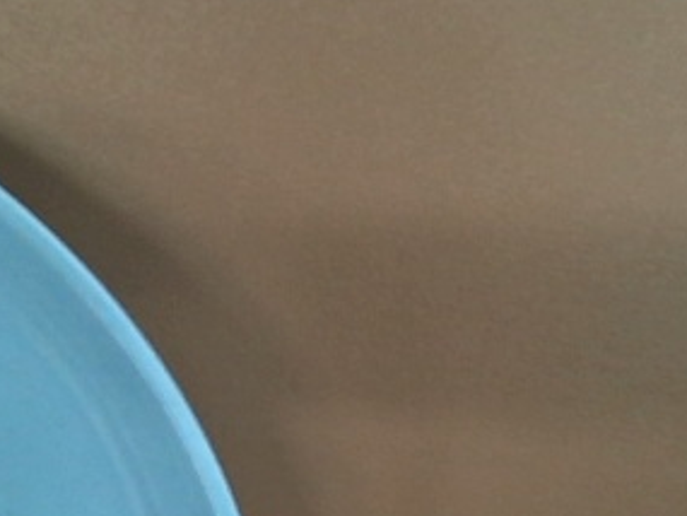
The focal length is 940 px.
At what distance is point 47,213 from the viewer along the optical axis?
0.14 meters

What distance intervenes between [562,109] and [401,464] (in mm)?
62

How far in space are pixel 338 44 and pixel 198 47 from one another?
21mm

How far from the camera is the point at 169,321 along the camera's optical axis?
0.15 m

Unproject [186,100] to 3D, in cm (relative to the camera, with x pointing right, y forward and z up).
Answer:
(-2.4, 14.3, 2.4)

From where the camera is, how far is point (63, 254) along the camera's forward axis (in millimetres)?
122

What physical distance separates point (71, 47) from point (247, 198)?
35 millimetres

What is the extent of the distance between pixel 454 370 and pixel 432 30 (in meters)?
0.05

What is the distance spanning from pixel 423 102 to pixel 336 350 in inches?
1.61

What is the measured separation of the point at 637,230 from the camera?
0.15m

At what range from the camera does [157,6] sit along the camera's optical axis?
0.14 meters

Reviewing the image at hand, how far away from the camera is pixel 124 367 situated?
0.440ft

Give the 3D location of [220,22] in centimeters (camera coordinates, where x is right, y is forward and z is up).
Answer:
(-1.8, 14.1, 3.5)

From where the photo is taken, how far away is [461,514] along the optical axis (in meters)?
0.16

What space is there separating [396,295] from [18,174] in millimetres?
62

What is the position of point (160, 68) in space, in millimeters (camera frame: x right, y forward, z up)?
(-28, 142, 28)

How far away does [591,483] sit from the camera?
0.15 m

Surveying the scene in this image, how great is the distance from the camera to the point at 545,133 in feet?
0.48
